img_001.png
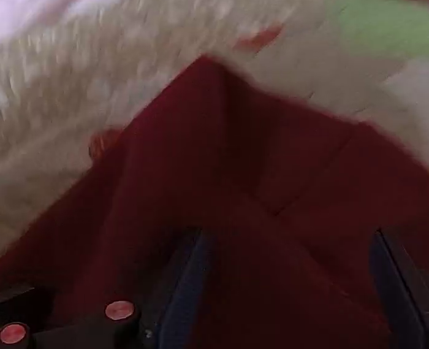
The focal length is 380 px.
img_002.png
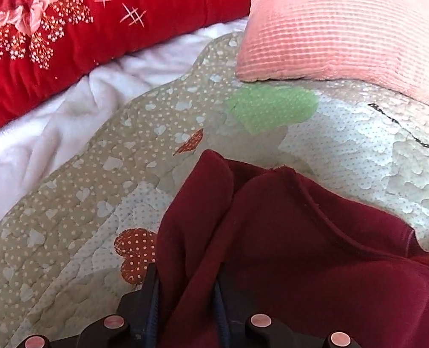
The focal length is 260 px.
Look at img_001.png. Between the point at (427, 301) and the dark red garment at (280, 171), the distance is 8.2 cm.
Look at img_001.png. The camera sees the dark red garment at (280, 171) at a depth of 14.5 cm.
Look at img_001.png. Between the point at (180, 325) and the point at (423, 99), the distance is 16.4 cm.
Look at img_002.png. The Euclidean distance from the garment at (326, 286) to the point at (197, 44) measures 37.5 cm.
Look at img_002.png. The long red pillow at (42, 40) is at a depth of 23.5 cm.
